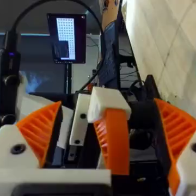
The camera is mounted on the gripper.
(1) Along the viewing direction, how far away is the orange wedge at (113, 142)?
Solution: 14.9 centimeters
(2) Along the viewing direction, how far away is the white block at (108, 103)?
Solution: 16.3 centimeters
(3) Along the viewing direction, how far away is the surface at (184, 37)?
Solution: 34.2 centimeters
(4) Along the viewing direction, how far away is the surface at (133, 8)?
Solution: 64.6 centimeters
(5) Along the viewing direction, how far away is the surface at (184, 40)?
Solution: 34.4 centimeters
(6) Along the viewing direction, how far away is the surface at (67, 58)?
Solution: 207.6 centimeters
